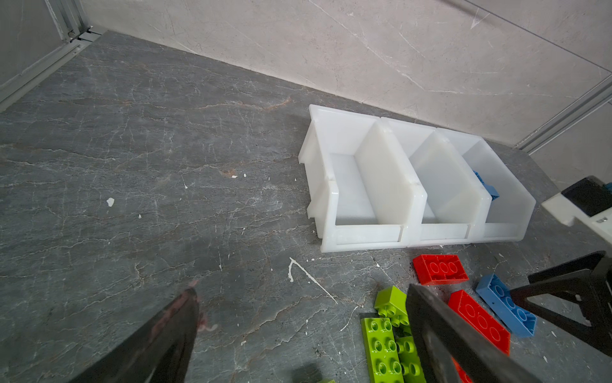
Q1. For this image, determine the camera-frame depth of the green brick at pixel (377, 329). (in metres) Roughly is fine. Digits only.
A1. 0.22

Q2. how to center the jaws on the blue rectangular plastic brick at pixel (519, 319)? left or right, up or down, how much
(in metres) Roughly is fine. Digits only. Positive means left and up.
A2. (-0.27, -0.18)

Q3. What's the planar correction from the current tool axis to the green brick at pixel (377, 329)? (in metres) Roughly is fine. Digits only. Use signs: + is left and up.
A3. (-0.08, -0.14)

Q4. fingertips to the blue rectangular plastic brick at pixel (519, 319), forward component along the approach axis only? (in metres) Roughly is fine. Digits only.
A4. 0.10

